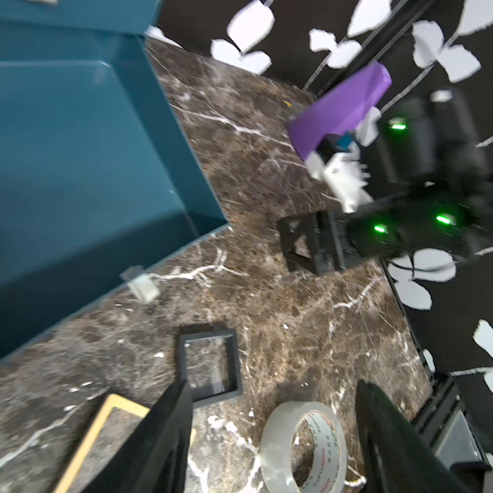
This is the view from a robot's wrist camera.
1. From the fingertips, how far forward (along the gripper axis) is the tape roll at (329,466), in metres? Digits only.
0.119
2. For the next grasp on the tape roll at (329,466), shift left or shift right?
right
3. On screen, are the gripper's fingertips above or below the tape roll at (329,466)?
above
